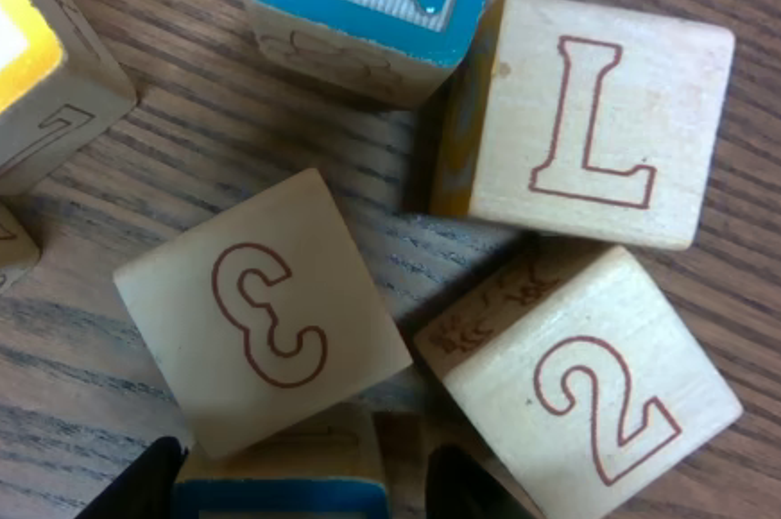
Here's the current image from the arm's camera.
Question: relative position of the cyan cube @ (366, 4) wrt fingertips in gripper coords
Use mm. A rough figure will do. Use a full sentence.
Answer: Seen from the gripper's frame, the fingertips reach the cyan cube @ (366, 4) by moving 6 mm to the right, 70 mm up and 7 mm forward.

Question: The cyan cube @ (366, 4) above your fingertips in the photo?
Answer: Yes.

